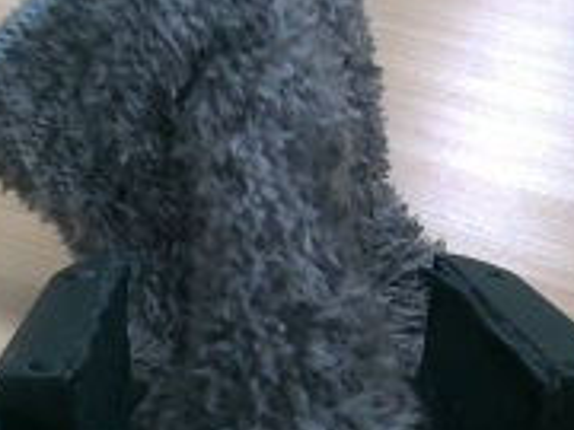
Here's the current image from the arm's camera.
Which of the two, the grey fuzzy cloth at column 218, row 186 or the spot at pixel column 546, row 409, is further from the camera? grey fuzzy cloth at column 218, row 186
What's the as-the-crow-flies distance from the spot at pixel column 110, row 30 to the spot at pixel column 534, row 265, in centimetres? 11.9
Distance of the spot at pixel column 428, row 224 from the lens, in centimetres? 18.5
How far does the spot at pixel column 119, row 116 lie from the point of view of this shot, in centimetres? 11.0
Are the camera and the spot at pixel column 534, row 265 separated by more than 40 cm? Nope.
